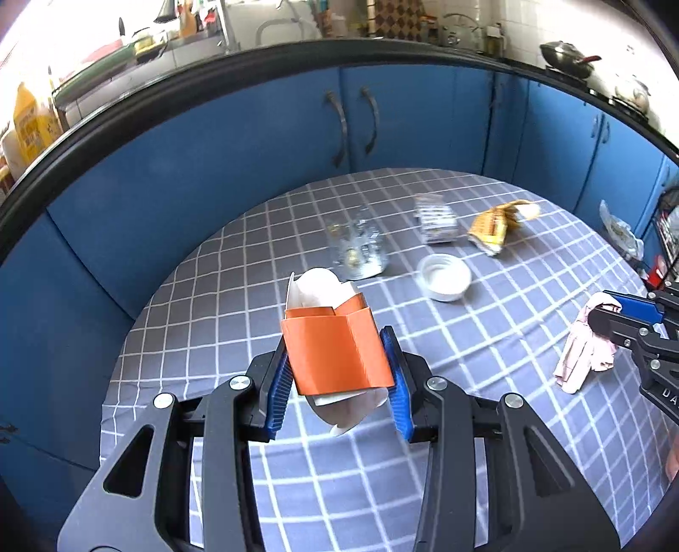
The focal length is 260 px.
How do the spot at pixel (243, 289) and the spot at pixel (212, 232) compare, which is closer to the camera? The spot at pixel (243, 289)
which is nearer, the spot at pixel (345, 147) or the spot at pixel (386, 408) The spot at pixel (386, 408)
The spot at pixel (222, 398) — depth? 6.7 centimeters
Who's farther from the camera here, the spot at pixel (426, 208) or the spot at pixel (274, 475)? The spot at pixel (426, 208)
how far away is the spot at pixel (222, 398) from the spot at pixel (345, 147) 35.9 centimeters
